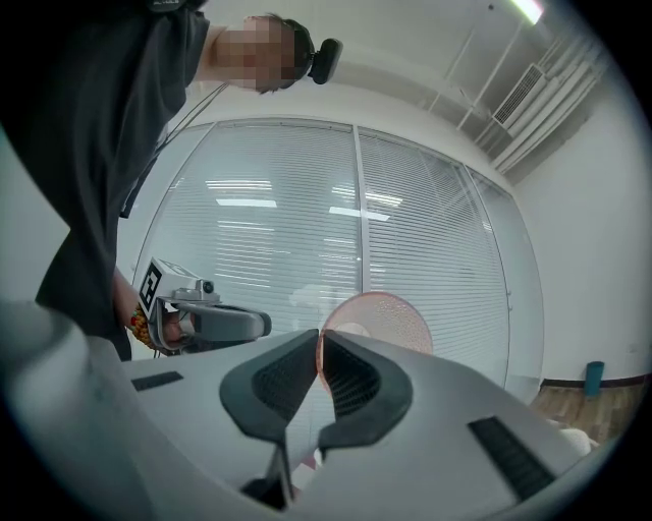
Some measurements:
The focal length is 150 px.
Input: If you stretched a string from the point at [363, 142] straight to the point at [458, 268], how long would it be?
Output: roughly 96.1 cm
Input: How far into the scene is the point at [363, 142], counting from the camera?
Output: roughly 87.1 cm
Input: Would you say the point at [275, 158] is behind the point at [384, 263], depth-wise, from the camera's view? True or false?
Output: true
Input: Which has more distance from the camera: the point at [414, 205] or the point at [356, 236]?
Output: the point at [414, 205]
Input: How far away from the viewer does the point at [268, 205] sit?
Output: roughly 65.5 cm
Input: What's the depth to the point at [458, 268]?
Output: roughly 66.1 cm
Input: The point at [356, 236] is how far from the point at [414, 205]?
Output: roughly 41.5 cm
